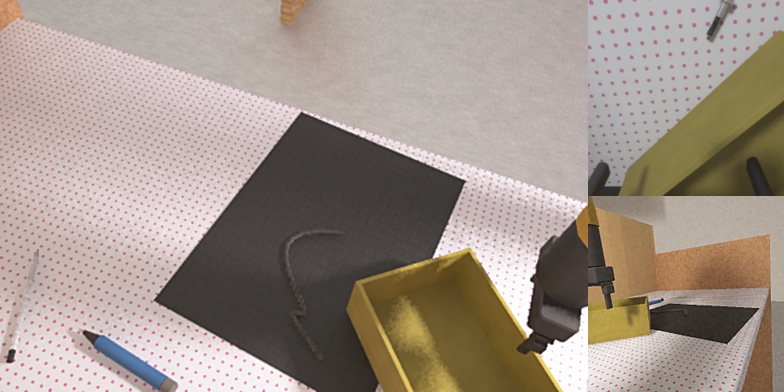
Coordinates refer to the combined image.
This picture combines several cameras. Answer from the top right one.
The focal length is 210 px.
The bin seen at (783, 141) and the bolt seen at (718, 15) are 0.146 m apart.
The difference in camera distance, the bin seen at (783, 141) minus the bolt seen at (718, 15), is 0.057 m.
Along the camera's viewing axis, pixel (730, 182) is 0.240 m out.
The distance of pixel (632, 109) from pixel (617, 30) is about 0.074 m.
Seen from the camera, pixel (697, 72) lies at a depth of 0.186 m.
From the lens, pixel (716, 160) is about 0.225 m away.
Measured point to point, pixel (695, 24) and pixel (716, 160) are 0.144 m apart.
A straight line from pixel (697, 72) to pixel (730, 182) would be 0.141 m long.
